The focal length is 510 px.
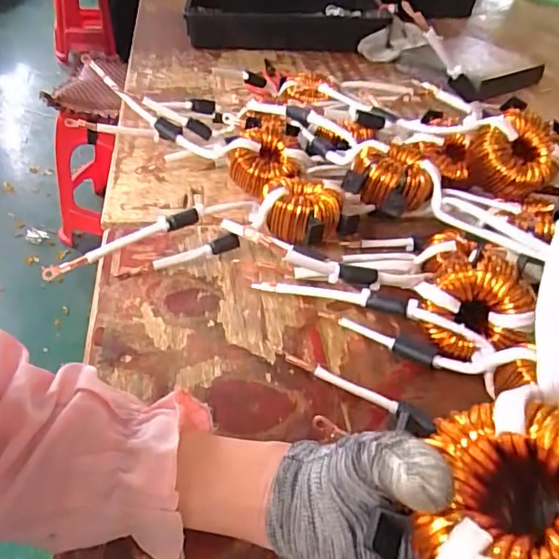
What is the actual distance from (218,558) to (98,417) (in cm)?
11.3

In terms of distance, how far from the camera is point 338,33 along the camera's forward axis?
904mm

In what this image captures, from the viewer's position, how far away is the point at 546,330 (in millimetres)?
225

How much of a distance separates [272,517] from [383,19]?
85.5 cm

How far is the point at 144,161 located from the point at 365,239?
0.28 meters

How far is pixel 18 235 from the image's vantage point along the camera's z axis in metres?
1.47

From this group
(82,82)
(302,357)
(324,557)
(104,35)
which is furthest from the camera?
(104,35)

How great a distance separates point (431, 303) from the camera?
412 mm

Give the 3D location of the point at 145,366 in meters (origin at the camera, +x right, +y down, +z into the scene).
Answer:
(-0.106, 0.069, 0.387)

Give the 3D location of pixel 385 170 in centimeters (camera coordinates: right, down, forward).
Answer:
(9.3, -9.9, 49.1)

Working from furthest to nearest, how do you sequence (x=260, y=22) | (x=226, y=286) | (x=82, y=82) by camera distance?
1. (x=82, y=82)
2. (x=260, y=22)
3. (x=226, y=286)

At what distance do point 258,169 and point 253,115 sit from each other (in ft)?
0.40

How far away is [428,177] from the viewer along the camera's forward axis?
0.51 m

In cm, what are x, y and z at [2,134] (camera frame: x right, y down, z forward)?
(-112.6, -59.2, 191.4)

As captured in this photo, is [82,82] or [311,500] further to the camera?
[82,82]

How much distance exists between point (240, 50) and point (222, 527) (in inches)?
31.69

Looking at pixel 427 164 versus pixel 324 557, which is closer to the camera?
pixel 324 557

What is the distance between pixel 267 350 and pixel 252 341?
0.63 inches

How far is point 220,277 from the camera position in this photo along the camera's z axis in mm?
472

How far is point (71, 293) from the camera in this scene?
1359 millimetres

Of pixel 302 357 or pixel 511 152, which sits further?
pixel 511 152

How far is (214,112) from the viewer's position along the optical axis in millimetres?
632

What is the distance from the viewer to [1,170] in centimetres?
168.2
